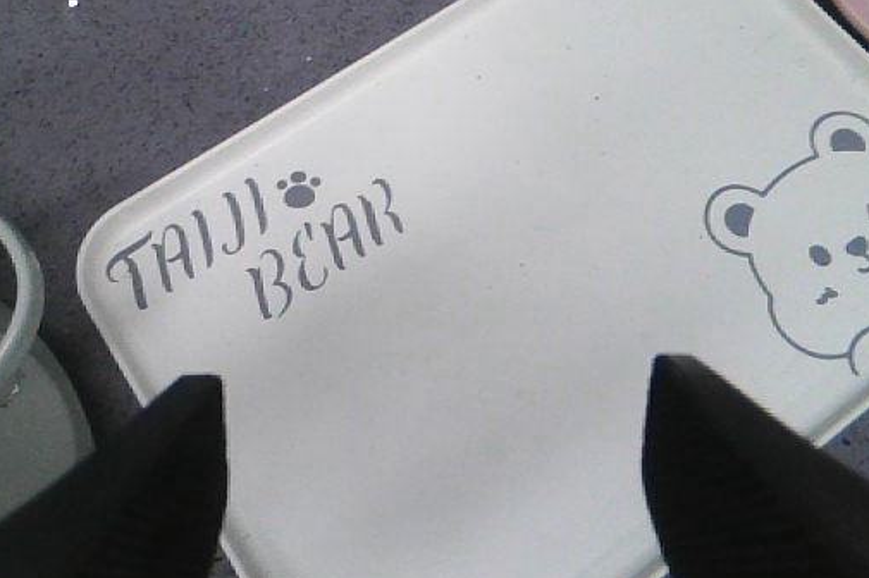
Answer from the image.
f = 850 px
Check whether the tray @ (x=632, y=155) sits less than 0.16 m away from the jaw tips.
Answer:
nope
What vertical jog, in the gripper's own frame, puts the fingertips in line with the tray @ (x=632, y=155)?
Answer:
0.058 m down
